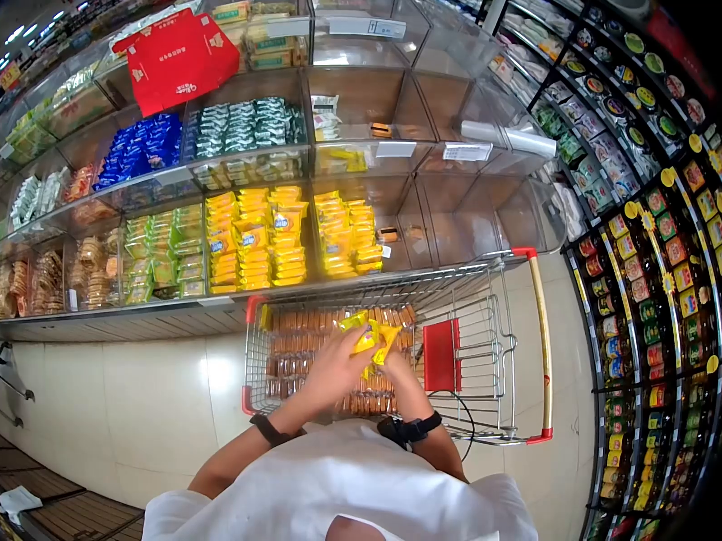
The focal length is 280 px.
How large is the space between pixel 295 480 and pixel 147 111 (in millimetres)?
857

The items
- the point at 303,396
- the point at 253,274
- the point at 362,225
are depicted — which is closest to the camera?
the point at 303,396

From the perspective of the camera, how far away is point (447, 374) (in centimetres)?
75.1

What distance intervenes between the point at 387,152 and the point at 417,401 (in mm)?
537

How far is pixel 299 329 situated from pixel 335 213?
0.399m

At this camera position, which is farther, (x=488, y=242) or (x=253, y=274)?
(x=488, y=242)

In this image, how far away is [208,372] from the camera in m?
1.198

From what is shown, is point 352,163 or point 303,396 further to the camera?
point 352,163

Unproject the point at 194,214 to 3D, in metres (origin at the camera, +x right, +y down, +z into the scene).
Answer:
(-0.457, -0.159, 0.660)

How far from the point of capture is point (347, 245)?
75.2cm

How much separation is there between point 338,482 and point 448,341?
2.088 feet

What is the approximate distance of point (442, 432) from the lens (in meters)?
0.379

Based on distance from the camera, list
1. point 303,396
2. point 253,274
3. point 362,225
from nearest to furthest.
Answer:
point 303,396, point 253,274, point 362,225

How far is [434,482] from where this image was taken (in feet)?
0.655

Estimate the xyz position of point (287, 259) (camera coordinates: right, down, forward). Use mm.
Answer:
(-183, -29, 683)

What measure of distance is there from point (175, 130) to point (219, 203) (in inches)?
10.39

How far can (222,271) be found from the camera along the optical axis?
0.648 m

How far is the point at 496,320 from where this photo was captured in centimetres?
64.4

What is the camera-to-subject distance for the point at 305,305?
2.889 ft

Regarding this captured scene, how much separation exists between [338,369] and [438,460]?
223 mm

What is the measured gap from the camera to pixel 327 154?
0.661 metres

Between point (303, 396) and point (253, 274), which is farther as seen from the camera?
point (253, 274)

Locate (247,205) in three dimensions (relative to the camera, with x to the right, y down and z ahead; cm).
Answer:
(-29.4, -17.3, 67.0)
